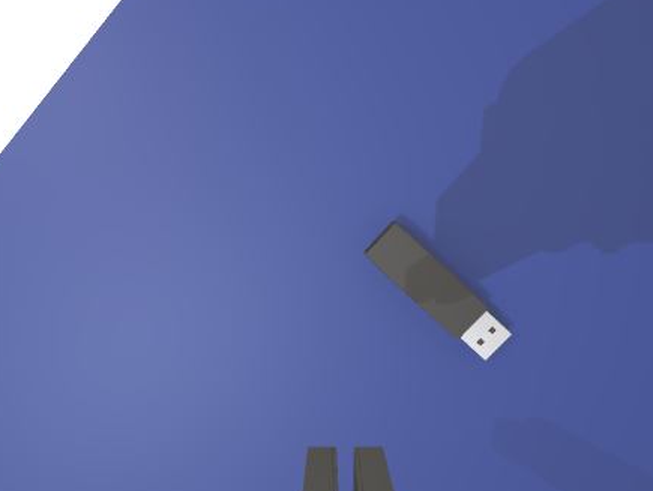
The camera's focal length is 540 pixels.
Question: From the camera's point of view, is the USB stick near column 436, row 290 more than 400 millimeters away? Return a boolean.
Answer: False

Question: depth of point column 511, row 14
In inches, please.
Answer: 6 inches.

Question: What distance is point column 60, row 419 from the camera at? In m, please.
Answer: 0.18 meters.

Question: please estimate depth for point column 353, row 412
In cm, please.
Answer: 18 centimeters.

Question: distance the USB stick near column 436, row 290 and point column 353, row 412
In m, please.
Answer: 0.05 meters.

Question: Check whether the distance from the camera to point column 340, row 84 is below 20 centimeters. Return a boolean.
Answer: True

